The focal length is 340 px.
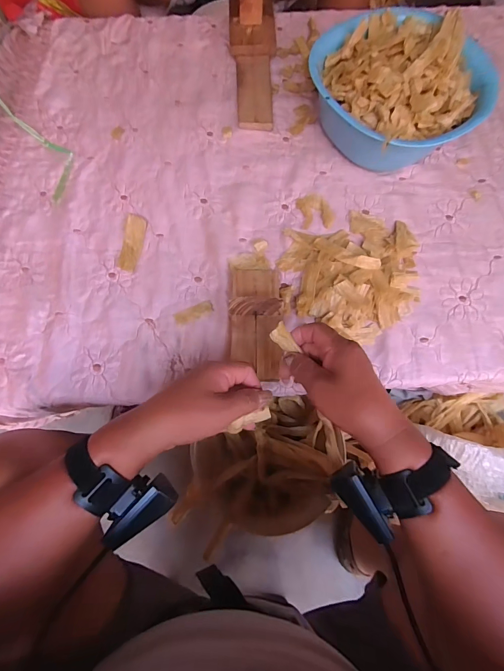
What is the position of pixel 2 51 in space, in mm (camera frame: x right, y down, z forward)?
(-466, -531, 620)

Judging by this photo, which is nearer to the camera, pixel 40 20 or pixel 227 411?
pixel 227 411

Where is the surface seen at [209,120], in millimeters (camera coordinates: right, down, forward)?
(-76, -385, 602)

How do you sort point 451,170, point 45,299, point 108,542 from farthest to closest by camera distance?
point 451,170 > point 45,299 > point 108,542

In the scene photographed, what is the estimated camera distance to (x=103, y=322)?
0.50 metres

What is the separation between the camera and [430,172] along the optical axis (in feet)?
1.91

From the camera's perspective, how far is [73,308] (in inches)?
19.59

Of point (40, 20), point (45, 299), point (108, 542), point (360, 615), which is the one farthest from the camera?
point (40, 20)

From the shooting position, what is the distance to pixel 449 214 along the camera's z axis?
56.5 cm

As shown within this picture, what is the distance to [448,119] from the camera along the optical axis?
19.64 inches

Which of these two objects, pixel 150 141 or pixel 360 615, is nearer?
pixel 360 615

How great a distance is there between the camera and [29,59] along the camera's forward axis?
628 millimetres

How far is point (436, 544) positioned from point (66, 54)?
3.053ft

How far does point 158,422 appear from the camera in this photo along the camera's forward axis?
0.31 m

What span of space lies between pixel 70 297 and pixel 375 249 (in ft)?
1.52

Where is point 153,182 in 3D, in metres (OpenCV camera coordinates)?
(-0.167, -0.257, 0.568)

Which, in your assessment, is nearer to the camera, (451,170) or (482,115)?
(482,115)

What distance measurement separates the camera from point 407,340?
0.50 meters

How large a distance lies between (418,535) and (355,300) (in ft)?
0.96

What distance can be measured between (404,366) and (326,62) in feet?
1.60

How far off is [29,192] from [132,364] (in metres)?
0.35

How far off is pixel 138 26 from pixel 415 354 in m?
0.81

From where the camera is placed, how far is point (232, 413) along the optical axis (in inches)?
13.10
